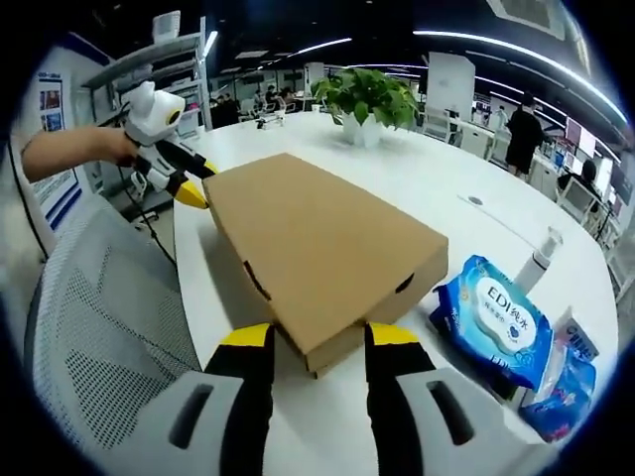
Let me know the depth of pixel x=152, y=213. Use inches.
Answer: ~68.4 inches
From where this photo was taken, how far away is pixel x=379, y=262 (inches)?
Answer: ~5.2 inches
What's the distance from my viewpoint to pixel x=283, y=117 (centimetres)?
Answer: ~108.2 centimetres
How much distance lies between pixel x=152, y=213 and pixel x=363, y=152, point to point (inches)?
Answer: ~88.2 inches
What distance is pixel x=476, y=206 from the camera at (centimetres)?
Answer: ~38.0 centimetres
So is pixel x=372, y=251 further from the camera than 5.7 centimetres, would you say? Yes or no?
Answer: yes
